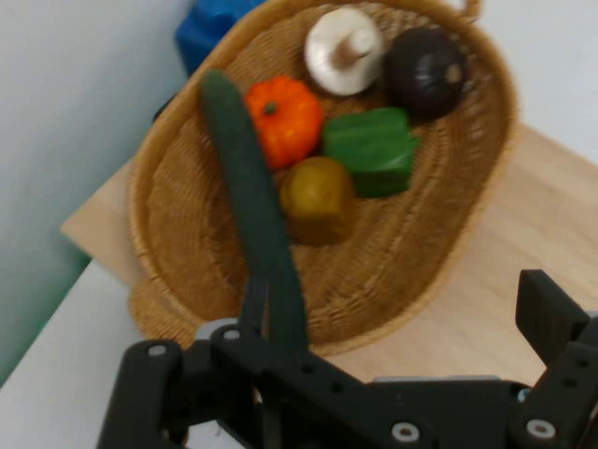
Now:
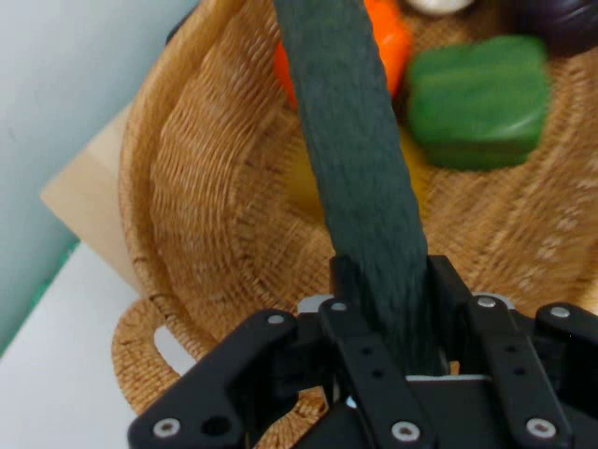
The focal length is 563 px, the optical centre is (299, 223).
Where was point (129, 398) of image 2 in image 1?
[142, 330]
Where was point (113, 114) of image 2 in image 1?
[106, 180]
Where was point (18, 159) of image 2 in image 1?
[31, 214]
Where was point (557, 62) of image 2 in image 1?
[429, 124]
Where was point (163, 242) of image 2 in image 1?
[157, 248]
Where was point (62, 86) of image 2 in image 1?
[68, 156]
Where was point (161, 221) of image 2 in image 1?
[155, 236]
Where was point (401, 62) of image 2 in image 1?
[318, 125]
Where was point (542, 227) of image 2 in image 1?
[422, 232]
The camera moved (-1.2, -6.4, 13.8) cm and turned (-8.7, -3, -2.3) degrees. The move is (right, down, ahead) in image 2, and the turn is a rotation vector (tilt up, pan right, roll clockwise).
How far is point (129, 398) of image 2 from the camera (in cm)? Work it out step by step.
In image 1: (142, 330)
Lens distortion: small
Without the rotation = (142, 330) rotated by (8.7, 3, 2.3) degrees = (173, 237)
Shift in y = 237 - 398 = -161 px
Pixels from centre = 237 - 223 = 14 px
Depth = (focal length * move down - pixels from centre * move ahead) / shift = (563 * (-6.4) - 14 * 13.8) / (-161) = (-3603.2 - 193.2) / (-161) = -3796.4 / (-161) = 23.6 cm
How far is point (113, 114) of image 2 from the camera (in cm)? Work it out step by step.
In image 1: (106, 180)
Lens distortion: small
Without the rotation = (106, 180) rotated by (8.7, 3, 2.3) degrees = (138, 86)
Shift in y = 86 - 114 = -28 px
Pixels from centre = 86 - 223 = -137 px
Depth = (focal length * move down - pixels from centre * move ahead) / shift = (563 * (-6.4) - (-137) * 13.8) / (-28) = (-3603.2 - (-1890.6)) / (-28) = -1712.6 / (-28) = 61.2 cm
